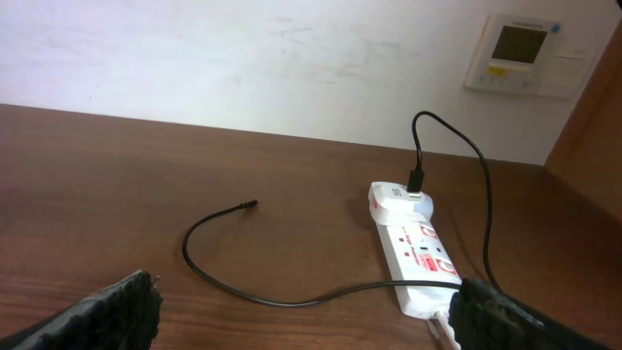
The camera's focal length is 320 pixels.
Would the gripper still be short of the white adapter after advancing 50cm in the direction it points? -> Nope
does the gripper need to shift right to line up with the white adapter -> Yep
